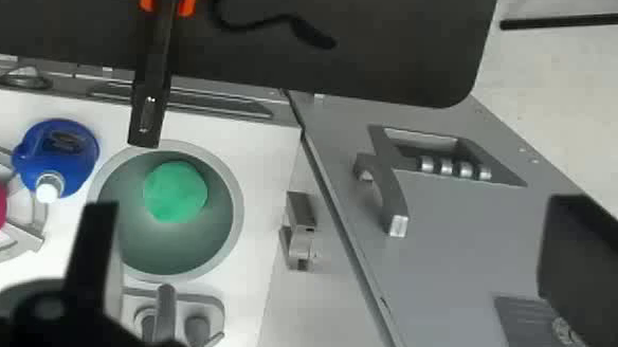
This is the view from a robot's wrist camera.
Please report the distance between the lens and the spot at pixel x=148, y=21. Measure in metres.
0.423 metres.
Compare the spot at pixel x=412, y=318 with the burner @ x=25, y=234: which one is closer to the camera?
The spot at pixel x=412, y=318.
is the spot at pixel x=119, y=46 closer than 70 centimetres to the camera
Yes.
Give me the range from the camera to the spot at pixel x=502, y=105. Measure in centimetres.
141.8 centimetres.
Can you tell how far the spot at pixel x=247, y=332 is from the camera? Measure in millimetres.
903 millimetres.
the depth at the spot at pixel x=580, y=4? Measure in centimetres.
137.0 centimetres.
